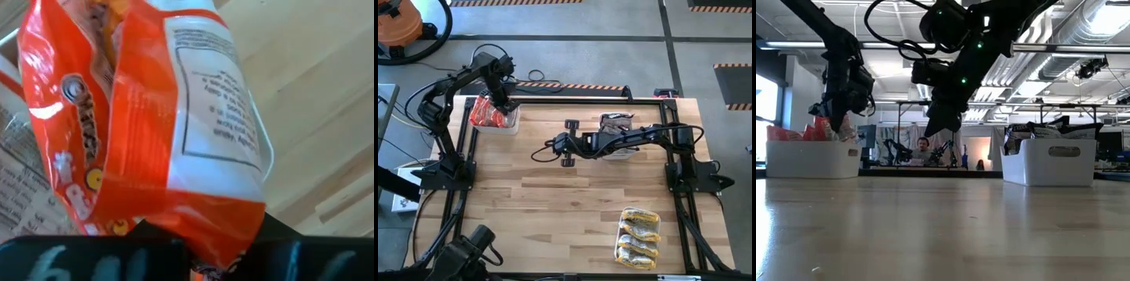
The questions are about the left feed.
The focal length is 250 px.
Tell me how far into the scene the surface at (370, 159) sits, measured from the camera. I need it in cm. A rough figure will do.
30

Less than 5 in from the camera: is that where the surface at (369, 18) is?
no

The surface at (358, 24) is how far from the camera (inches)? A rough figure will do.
8

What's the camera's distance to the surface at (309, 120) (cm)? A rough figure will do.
25

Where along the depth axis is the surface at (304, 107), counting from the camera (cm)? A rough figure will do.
24

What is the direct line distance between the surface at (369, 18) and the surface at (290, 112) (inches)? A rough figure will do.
4

